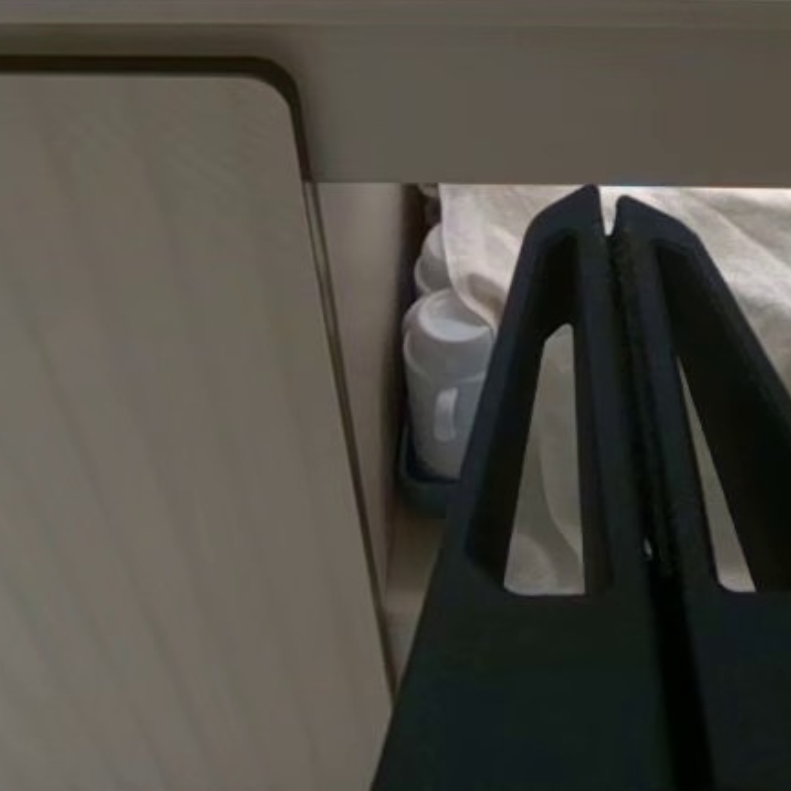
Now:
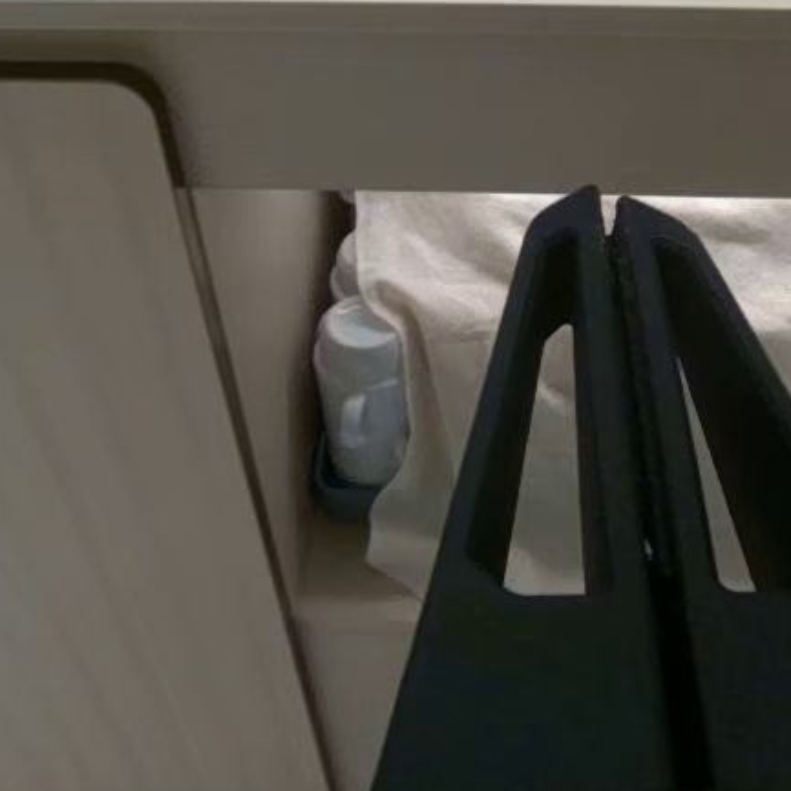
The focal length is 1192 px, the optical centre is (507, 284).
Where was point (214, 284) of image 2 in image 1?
[332, 278]
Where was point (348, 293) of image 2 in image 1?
[436, 286]
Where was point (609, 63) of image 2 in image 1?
[753, 55]
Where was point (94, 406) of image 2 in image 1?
[204, 401]
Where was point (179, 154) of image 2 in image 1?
[309, 148]
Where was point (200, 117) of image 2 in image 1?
[333, 111]
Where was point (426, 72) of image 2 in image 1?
[567, 64]
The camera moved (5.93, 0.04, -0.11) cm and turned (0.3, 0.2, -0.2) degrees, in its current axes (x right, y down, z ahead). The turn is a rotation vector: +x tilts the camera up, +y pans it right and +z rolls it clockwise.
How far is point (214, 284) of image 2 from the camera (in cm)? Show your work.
In image 1: (332, 278)
Lens distortion: small
Corrected for the turn = (332, 278) rotated by (-0.3, -0.2, 0.2) degrees = (328, 284)
Disparity in x = 328 - 214 = 114 px
Pixels from centre = 328 - 507 = -179 px
Depth = (focal length × move right - pixels from centre × move ahead) / disparity = (1192 × 5.93 - (-179) × (-0.11)) / 114 = (7068.56 - 19.69) / 114 = 7048.87 / 114 = 61.8 cm
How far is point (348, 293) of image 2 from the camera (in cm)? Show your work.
In image 1: (436, 286)
Lens distortion: small
Corrected for the turn = (436, 286) rotated by (-0.3, -0.2, 0.2) degrees = (432, 292)
Disparity in x = 432 - 348 = 84 px
Pixels from centre = 432 - 507 = -75 px
Depth = (focal length × move right - pixels from centre × move ahead) / disparity = (1192 × 5.93 - (-75) × (-0.11)) / 84 = (7068.56 - 8.25) / 84 = 7060.31 / 84 = 84.1 cm
